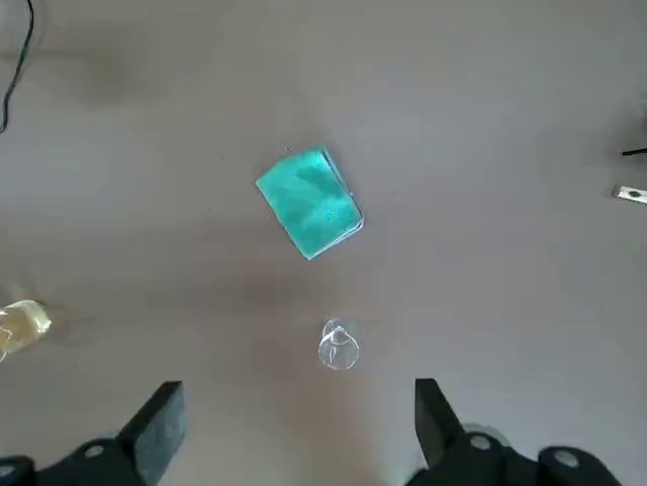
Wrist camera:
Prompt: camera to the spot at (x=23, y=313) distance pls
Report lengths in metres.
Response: 0.616 meters

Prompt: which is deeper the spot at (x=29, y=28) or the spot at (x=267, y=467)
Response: the spot at (x=267, y=467)

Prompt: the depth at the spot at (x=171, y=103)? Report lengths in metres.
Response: 0.588 meters

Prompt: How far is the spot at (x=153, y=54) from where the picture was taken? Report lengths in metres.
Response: 0.577 meters

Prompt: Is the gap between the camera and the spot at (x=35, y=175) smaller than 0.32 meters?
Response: no

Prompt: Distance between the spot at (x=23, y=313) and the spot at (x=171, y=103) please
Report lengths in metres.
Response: 0.405 meters

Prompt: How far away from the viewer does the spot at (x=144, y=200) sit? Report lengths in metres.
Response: 0.616 meters

